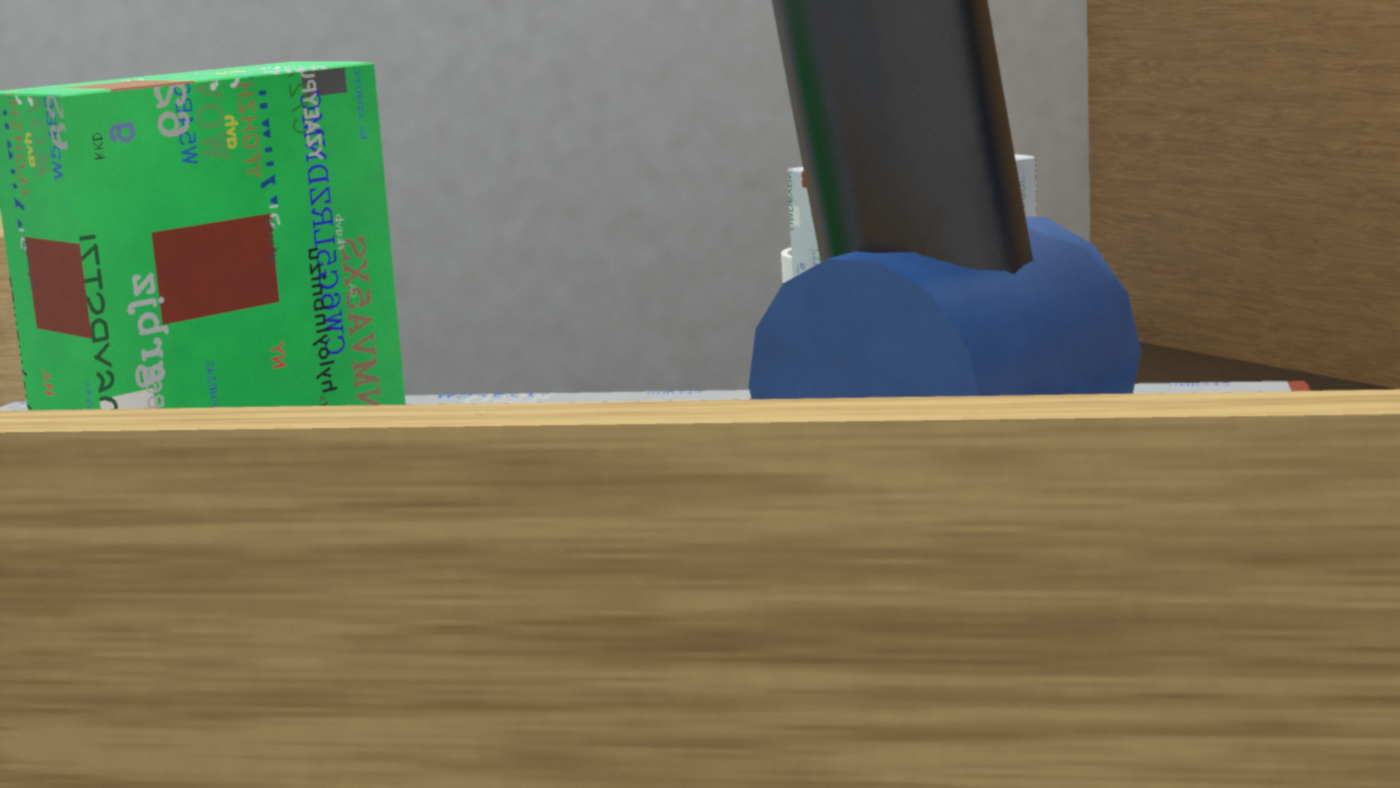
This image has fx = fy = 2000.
Is pixel x=877, y=647 farther from the camera than pixel x=759, y=352? Reply YES or NO.
Answer:
NO
Find the distance between pixel x=489, y=192 and pixel x=157, y=126. Measure in centimeters. Roughly is fine.
Answer:
338
pixel x=1380, y=13 or pixel x=157, y=126 nearer to camera
Answer:
pixel x=157, y=126
Could you estimate how far pixel x=489, y=192 is from the camera? Measure in centimeters. Roughly is fine.
Answer:
415
